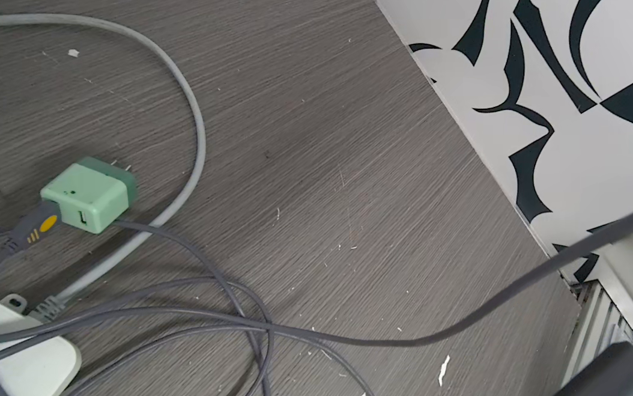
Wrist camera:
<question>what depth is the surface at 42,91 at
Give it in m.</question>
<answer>0.371</answer>
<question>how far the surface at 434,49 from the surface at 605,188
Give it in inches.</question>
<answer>13.2</answer>
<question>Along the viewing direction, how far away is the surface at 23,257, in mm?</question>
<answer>320</answer>
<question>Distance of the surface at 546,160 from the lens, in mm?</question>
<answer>602</answer>
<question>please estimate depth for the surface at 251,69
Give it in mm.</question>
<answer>475</answer>
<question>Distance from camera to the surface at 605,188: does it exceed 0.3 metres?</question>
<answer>Yes.</answer>
